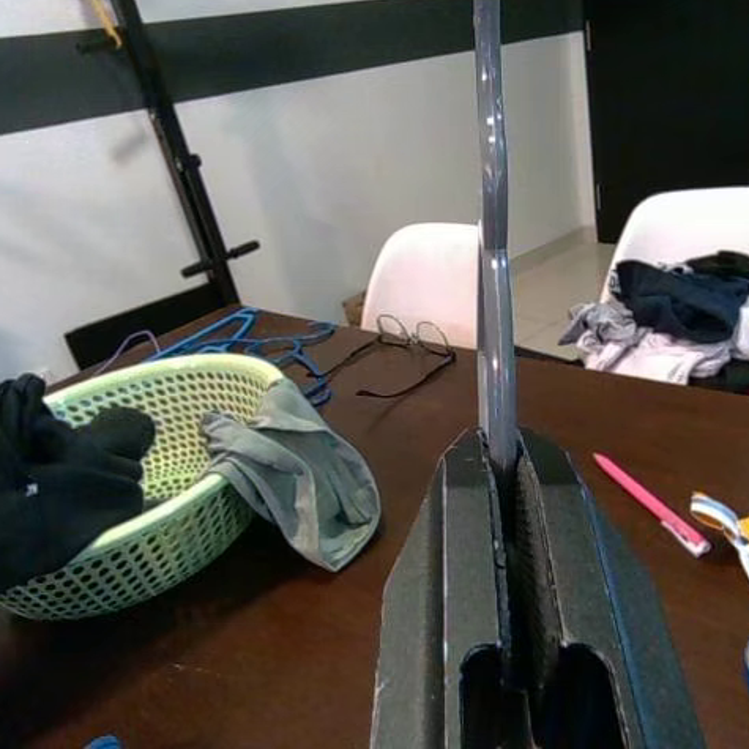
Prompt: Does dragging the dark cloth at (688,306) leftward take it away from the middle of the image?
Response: no

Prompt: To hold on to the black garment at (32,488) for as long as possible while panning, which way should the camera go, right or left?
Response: left

